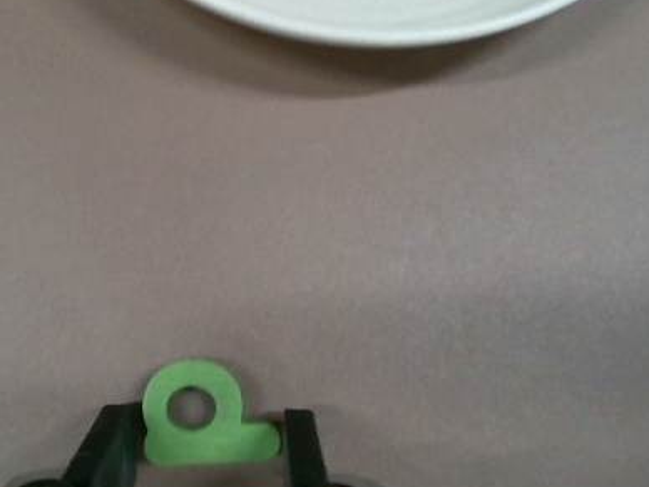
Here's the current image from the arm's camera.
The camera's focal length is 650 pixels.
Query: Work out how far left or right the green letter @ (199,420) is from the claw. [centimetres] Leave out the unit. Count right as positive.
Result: -0.1
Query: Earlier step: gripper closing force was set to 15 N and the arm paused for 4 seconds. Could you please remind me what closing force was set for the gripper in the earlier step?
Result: 15 N
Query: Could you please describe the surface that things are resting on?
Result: A plain, brownish-grey flat surface
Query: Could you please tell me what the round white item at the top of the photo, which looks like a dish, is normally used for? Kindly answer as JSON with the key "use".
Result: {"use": "holding or serving food"}
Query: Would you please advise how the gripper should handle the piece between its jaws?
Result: Grip it gently from both sides
